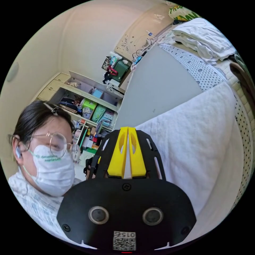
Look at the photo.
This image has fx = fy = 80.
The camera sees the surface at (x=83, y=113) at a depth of 9ft.
